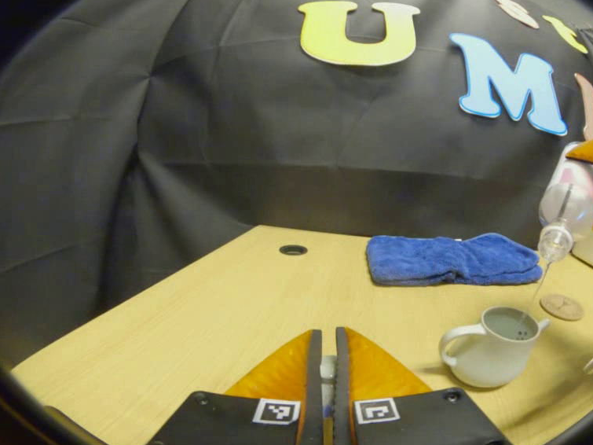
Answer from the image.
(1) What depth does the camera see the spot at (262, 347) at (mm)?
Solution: I'd estimate 221 millimetres.
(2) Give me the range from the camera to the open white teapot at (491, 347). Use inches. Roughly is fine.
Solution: It's about 5 inches away.
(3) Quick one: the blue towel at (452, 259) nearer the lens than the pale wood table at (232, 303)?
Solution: no
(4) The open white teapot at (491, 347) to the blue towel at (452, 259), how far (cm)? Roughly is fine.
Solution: About 27 centimetres, straight-line.
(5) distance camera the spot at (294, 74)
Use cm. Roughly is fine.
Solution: I'd say 55 centimetres.
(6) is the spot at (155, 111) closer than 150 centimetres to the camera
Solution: yes
